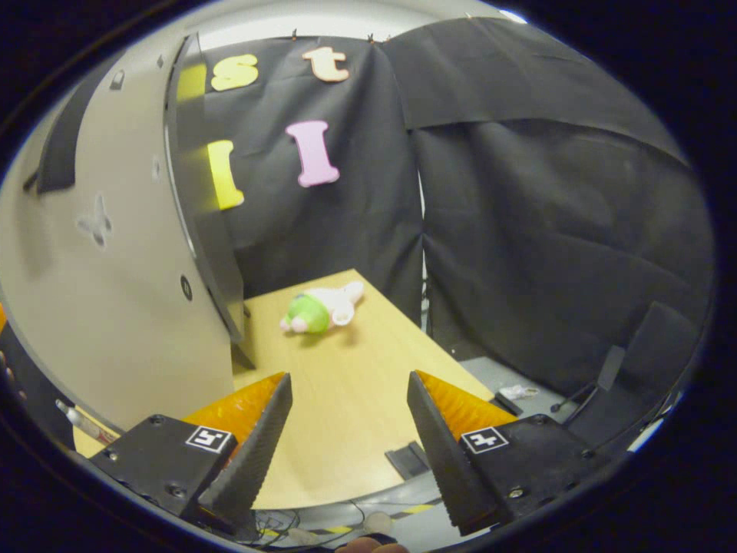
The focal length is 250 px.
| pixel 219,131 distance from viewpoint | 23.8 inches. |
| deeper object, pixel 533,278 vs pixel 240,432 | Pixel 533,278. |
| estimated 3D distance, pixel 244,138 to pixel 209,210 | 18.1 inches. |
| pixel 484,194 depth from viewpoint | 29.3 inches. |
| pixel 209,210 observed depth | 16.8 inches. |
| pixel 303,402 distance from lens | 15.7 inches. |
